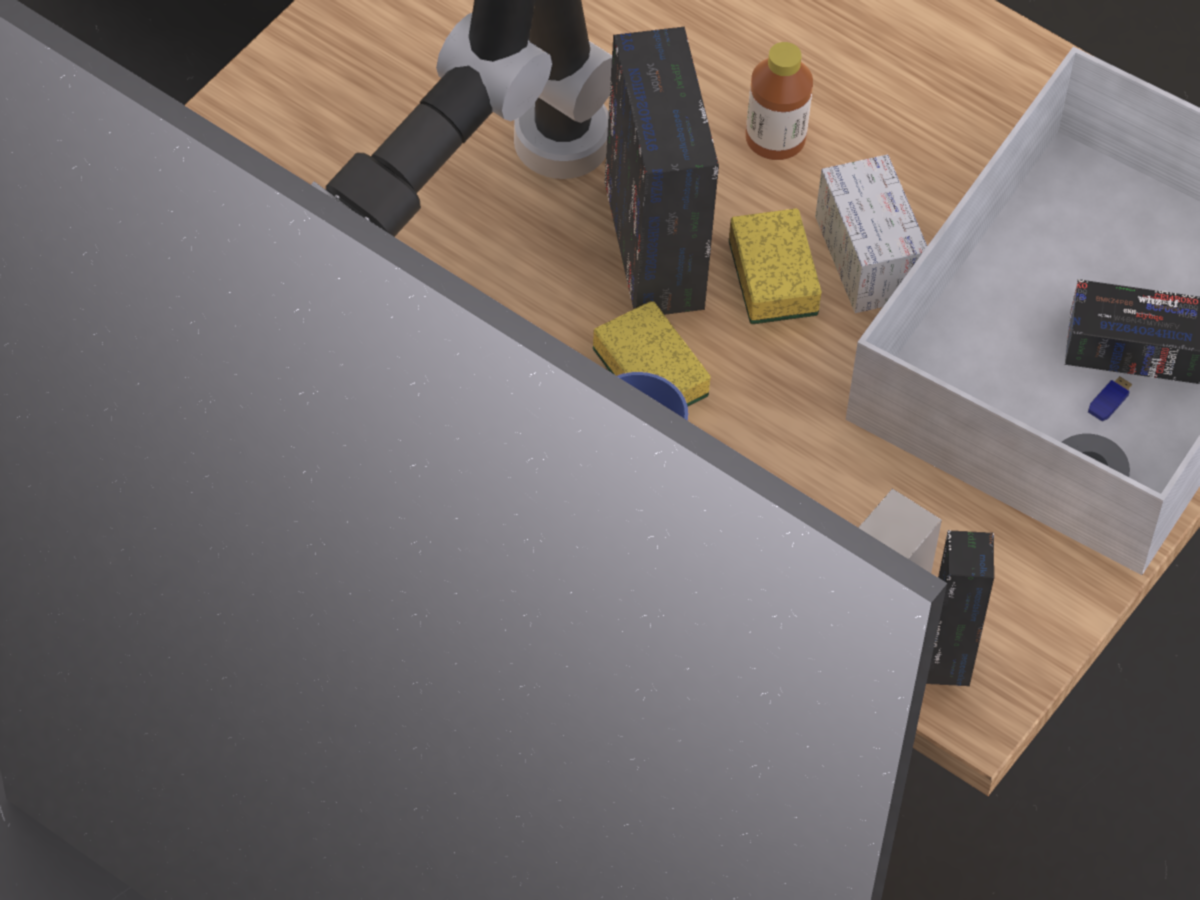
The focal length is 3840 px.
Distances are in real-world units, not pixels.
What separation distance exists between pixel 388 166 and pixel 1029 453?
23.87 inches

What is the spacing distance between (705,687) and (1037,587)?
50.1cm

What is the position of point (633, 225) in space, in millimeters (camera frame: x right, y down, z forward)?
(30, -201, 3428)

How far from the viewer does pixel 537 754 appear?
10.585ft

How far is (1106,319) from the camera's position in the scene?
344.4 centimetres

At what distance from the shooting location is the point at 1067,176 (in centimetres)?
359.8

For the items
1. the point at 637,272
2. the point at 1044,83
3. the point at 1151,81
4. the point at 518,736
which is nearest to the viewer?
the point at 518,736

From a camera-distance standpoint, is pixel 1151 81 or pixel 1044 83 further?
pixel 1151 81

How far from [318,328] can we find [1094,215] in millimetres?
934

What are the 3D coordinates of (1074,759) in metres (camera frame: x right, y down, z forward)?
(0.523, 0.341, 4.228)

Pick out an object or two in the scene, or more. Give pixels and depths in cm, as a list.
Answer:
- bottle (779, 104): 353.2 cm

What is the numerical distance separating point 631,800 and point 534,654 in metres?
0.166

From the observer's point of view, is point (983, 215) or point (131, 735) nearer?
point (983, 215)

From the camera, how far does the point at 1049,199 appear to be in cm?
358.2

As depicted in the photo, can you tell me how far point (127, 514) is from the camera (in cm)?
341.7

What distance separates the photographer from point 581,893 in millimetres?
3368

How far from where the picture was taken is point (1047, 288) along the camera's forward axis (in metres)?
3.524

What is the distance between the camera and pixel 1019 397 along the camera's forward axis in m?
3.455
